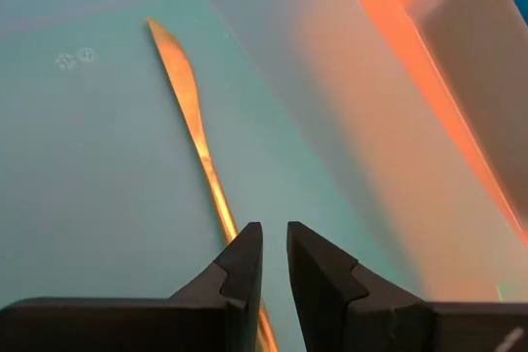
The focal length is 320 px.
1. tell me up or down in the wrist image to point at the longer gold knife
up
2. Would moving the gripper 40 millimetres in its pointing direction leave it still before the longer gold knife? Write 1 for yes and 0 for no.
1
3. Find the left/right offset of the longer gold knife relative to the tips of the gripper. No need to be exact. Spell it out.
left forty-six millimetres
